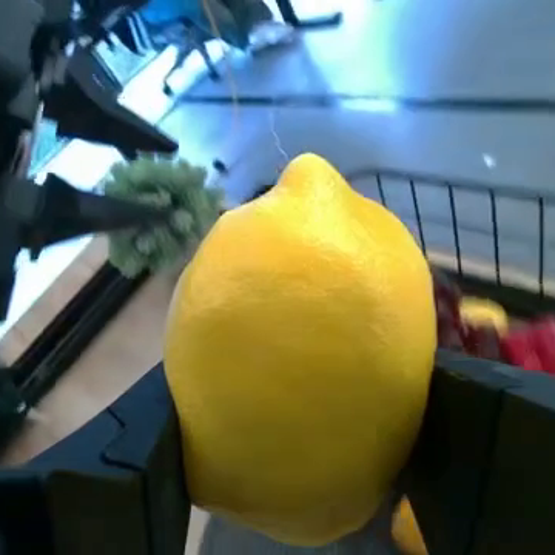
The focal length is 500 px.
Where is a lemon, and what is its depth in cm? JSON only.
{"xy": [301, 333], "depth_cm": 7.5}
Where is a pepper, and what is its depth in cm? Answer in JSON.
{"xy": [538, 346], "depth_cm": 29.0}
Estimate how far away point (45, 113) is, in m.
0.31
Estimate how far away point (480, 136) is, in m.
1.79
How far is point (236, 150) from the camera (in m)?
2.55
